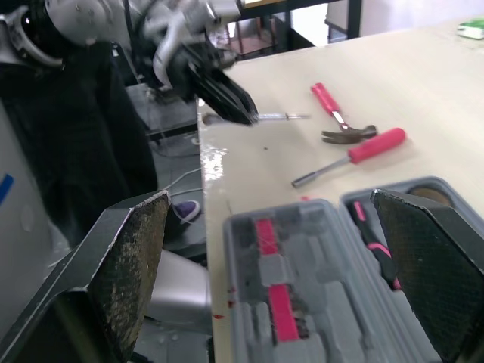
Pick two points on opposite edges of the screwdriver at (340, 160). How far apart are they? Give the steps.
Actual span ≈ 16.1 cm
Endpoints: (292, 183), (404, 132)
Span in pixels = √((404 − 292)² + (183 − 132)²) = 123 px
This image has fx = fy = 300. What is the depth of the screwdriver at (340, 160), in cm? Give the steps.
Depth = focal length × actual span ÷ span in pixels = 300 × 16.1 ÷ 123 = 39.3 cm
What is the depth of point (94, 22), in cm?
30.4
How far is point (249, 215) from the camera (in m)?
0.32
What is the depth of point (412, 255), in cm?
7.8
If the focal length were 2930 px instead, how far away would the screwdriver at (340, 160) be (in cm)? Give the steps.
Depth = focal length × actual span ÷ span in pixels = 2930 × 16.1 ÷ 123 = 383.5 cm
